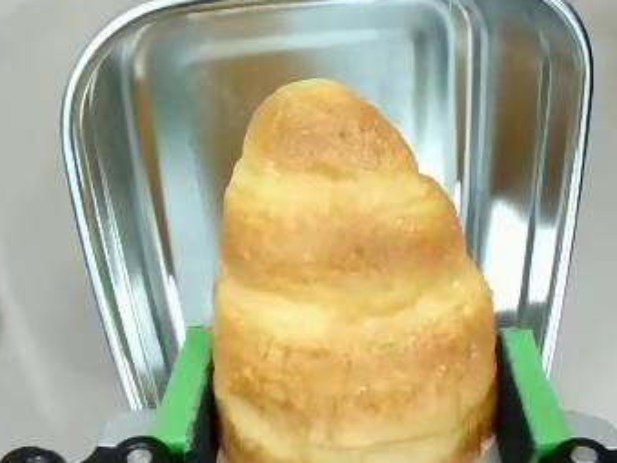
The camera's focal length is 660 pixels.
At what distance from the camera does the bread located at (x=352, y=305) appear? 4.4 inches
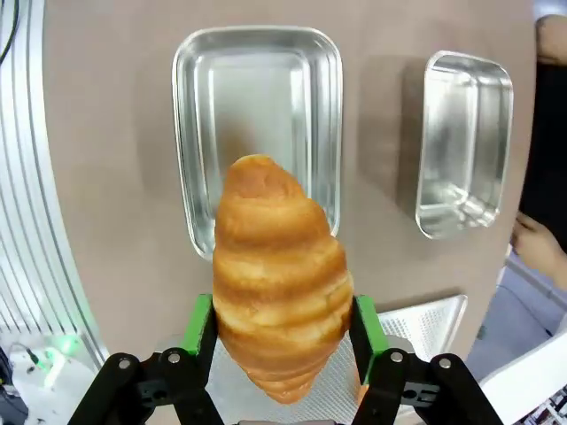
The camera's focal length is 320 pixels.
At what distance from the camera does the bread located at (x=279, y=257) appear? 4.4 inches
